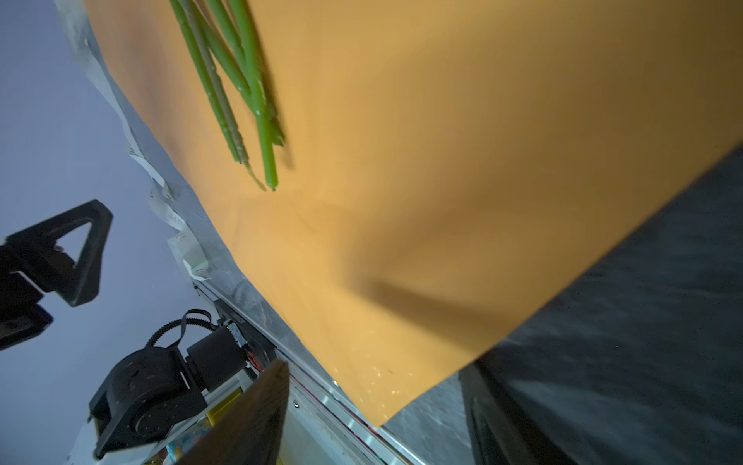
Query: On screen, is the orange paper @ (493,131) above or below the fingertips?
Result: In the picture, the orange paper @ (493,131) is above the fingertips.
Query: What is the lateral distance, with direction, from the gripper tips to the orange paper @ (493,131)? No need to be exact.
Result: 1 inch to the right, roughly.
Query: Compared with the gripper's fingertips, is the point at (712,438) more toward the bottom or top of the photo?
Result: The point at (712,438) is nearer the bottom of the photo than the gripper's fingertips.
